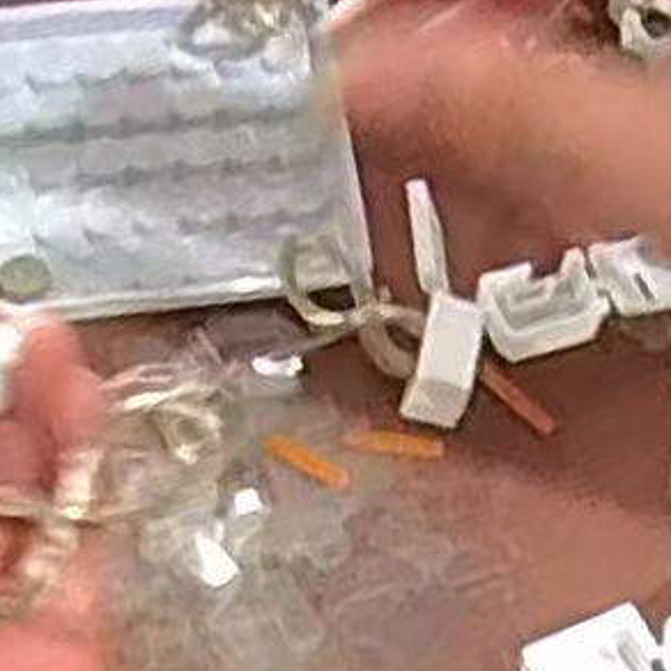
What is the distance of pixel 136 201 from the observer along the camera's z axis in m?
0.396

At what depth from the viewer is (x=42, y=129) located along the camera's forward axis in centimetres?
41.0

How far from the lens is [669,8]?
22.9 cm

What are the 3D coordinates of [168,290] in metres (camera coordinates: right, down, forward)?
(-0.038, -0.010, 0.384)

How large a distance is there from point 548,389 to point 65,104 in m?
0.142

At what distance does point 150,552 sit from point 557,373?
9.8cm

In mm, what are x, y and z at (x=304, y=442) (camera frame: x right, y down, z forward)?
(-7, 23, 362)

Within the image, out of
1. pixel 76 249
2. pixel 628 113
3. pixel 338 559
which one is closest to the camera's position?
pixel 628 113

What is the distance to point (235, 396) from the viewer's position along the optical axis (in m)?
0.370

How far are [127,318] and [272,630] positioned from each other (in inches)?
3.34

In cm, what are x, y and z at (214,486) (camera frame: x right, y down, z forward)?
(-2.6, 3.2, 35.5)

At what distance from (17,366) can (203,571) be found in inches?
3.57

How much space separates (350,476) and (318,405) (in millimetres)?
20

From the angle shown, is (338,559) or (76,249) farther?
(76,249)

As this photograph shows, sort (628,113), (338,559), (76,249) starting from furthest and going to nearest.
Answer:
1. (76,249)
2. (338,559)
3. (628,113)

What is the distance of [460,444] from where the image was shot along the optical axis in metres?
0.361

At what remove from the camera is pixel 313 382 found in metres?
0.370

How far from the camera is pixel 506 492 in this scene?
1.164 ft

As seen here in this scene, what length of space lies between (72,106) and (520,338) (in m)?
0.129

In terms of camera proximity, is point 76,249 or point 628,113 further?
point 76,249

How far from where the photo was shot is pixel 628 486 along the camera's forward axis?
35.4 centimetres

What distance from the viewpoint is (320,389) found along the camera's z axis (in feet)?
1.212
